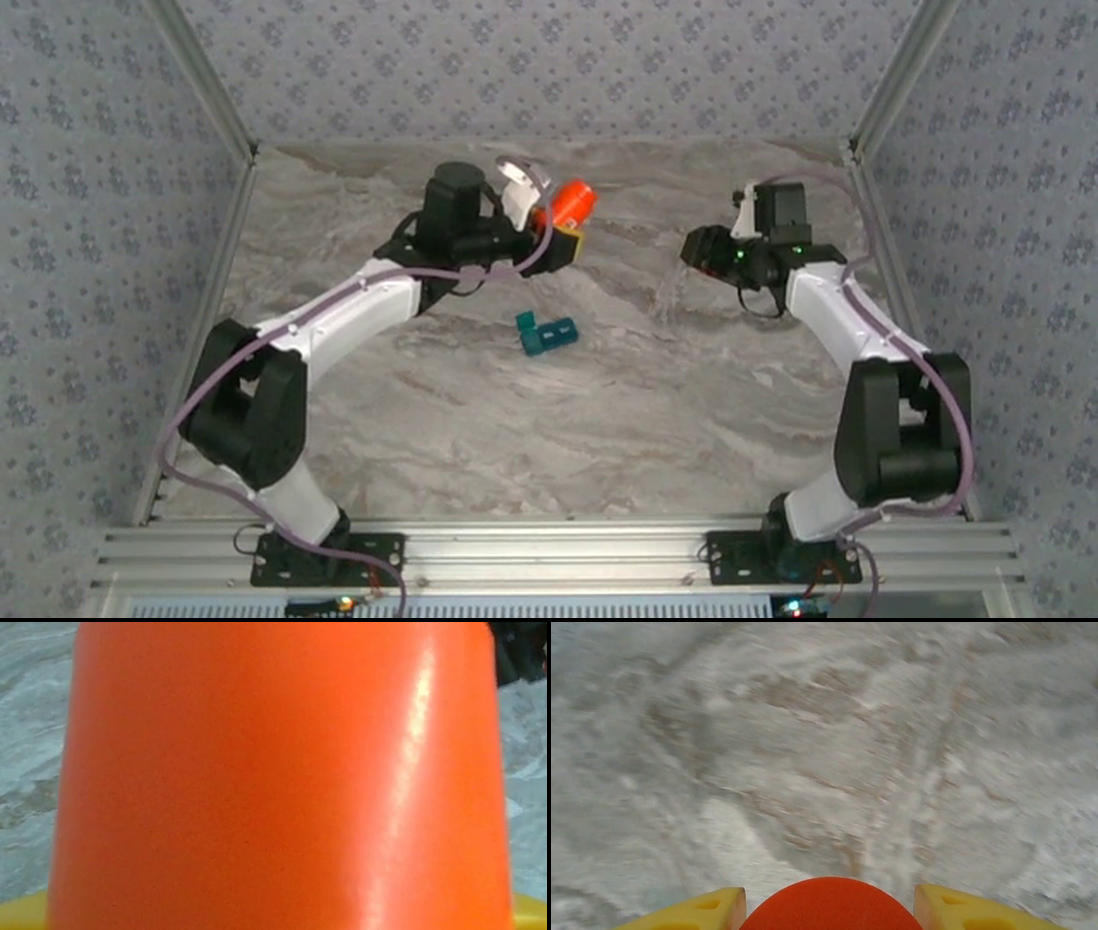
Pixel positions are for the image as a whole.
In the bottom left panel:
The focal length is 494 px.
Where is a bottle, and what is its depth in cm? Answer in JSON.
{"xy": [284, 761], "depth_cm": 4.8}
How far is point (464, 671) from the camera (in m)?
0.056
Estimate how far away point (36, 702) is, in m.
0.389
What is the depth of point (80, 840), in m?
0.055
